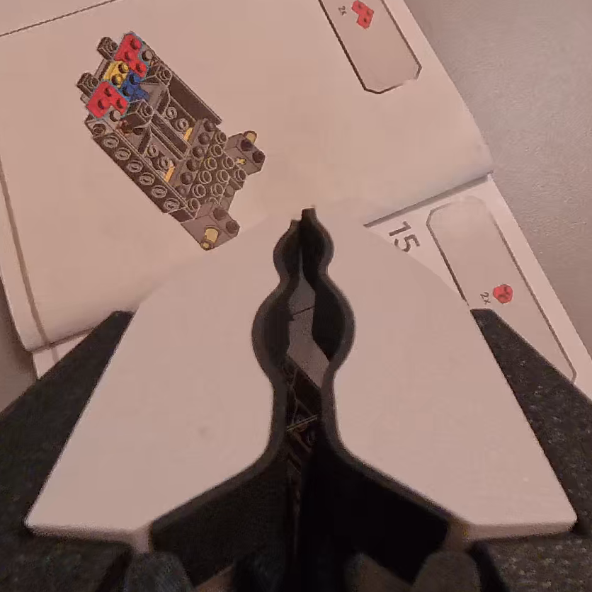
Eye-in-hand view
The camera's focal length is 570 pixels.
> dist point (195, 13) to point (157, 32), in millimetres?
That's roughly 13 millimetres.
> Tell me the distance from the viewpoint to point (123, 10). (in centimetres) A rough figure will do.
Roughly 17 centimetres.
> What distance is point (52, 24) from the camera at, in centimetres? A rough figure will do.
It's about 17 centimetres away.
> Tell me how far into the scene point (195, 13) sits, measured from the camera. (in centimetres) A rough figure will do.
I'd estimate 17 centimetres.
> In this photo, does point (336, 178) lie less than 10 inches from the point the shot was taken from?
yes
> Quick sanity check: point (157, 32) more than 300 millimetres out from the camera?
no
